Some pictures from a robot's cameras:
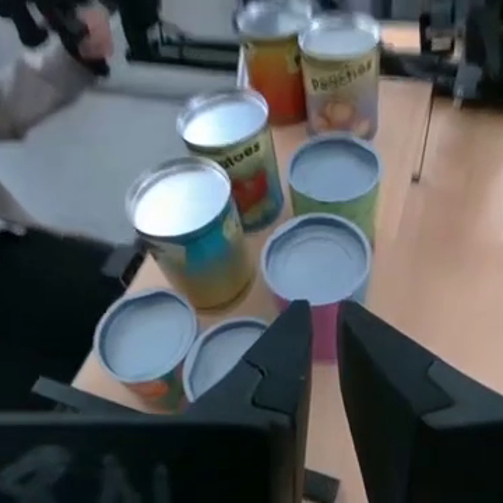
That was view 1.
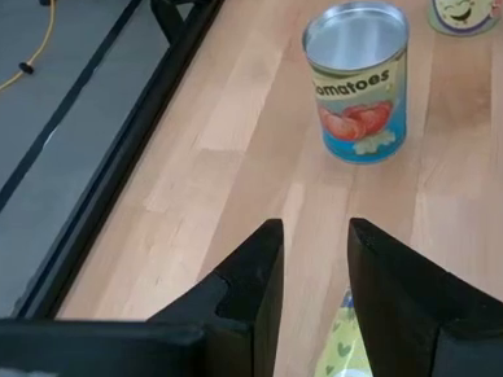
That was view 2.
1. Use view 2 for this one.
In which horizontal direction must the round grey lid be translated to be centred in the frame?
left
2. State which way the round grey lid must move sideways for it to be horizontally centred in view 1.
right
